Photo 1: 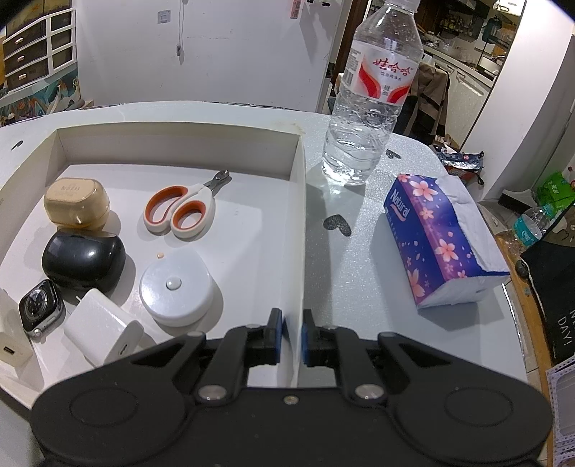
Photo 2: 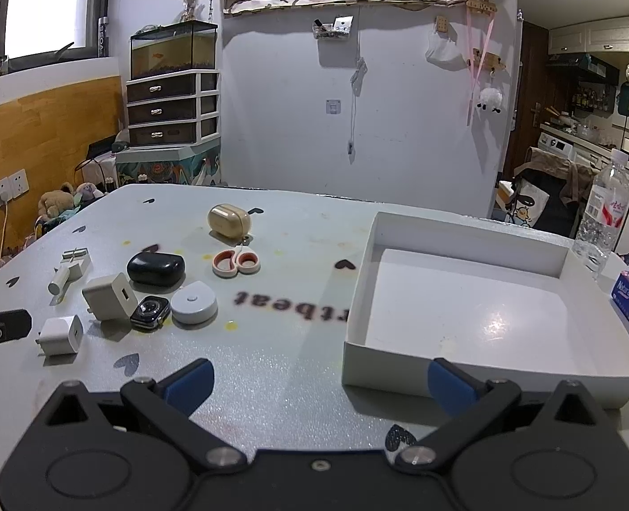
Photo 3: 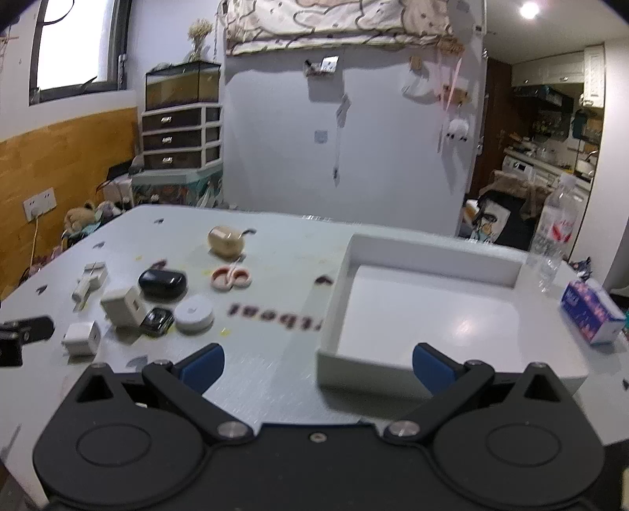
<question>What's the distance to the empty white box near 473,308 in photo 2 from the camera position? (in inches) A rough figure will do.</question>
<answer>14in</answer>
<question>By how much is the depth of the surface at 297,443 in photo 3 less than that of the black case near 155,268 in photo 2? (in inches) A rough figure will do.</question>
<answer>12in</answer>
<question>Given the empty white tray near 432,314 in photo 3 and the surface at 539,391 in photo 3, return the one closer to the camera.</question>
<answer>the surface at 539,391 in photo 3</answer>
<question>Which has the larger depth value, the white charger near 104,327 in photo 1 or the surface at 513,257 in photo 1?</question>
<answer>the surface at 513,257 in photo 1</answer>
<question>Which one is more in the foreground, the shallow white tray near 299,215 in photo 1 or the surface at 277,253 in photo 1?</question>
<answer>the shallow white tray near 299,215 in photo 1</answer>
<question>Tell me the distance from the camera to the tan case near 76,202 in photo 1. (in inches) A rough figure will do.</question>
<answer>6in</answer>
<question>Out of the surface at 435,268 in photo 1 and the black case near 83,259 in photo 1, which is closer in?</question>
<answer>the black case near 83,259 in photo 1</answer>
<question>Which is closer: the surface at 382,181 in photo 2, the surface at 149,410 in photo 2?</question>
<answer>the surface at 149,410 in photo 2</answer>
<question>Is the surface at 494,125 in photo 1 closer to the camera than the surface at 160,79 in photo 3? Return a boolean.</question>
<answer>false</answer>
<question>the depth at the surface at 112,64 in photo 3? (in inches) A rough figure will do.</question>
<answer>38in</answer>
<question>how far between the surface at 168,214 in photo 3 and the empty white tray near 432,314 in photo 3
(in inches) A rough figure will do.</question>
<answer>26in</answer>
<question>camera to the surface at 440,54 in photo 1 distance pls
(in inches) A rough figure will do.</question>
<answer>60in</answer>
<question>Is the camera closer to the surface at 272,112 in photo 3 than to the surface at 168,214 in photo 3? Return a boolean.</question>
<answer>false</answer>
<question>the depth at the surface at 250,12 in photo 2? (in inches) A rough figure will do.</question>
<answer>39in</answer>
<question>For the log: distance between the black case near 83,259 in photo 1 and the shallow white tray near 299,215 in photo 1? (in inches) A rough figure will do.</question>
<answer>6in</answer>
